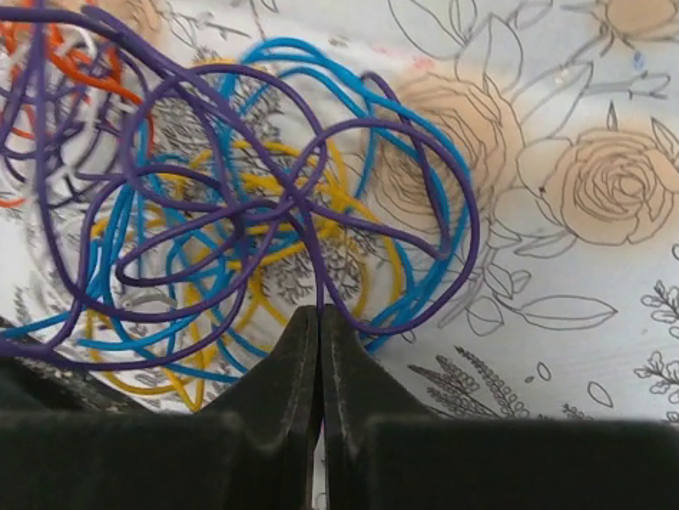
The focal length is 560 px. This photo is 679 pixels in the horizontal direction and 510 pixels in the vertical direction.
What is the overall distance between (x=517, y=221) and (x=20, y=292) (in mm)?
174

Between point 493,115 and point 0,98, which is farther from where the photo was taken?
point 0,98

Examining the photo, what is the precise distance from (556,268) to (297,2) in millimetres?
96

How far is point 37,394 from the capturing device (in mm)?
216

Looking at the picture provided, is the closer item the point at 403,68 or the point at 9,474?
the point at 9,474

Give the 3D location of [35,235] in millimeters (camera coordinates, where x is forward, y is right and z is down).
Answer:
(196, -108, -7)

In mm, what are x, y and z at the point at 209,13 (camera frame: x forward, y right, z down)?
(160, -37, -69)

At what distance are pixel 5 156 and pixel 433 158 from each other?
154 mm

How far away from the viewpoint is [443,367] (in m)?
0.15

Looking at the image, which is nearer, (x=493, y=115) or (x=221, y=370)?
(x=493, y=115)

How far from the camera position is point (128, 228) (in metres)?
0.17

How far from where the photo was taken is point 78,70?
0.17 metres

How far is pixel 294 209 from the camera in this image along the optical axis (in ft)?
0.50

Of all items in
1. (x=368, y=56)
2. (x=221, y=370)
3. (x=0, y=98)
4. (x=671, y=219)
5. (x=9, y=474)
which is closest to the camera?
(x=9, y=474)

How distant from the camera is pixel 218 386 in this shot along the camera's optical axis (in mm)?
174

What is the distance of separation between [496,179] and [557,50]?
0.104 ft

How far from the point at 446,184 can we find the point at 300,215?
0.131 feet

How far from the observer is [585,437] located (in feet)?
0.11

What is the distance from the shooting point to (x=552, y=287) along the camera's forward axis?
134 mm

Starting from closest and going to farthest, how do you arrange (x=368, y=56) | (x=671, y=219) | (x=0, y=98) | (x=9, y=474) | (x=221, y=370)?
(x=9, y=474) < (x=671, y=219) < (x=368, y=56) < (x=221, y=370) < (x=0, y=98)

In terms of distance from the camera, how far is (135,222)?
0.564ft

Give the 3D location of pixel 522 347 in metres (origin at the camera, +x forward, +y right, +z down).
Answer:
(0.138, 0.044, 0.022)
